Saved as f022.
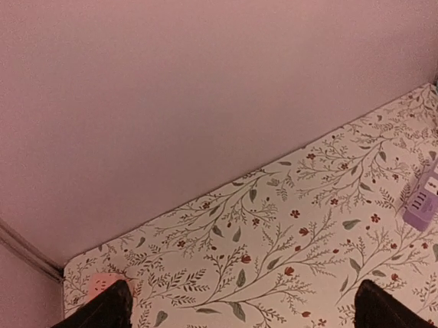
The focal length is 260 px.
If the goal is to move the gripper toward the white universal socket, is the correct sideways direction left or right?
right
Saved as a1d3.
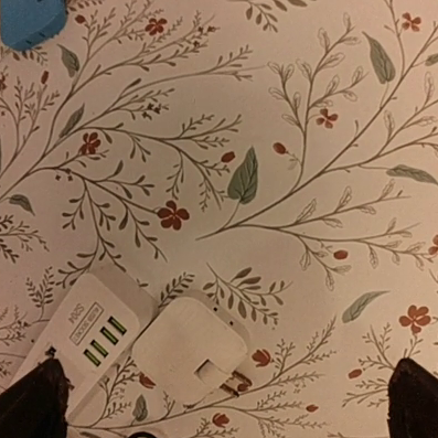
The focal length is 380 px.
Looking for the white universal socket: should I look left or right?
left
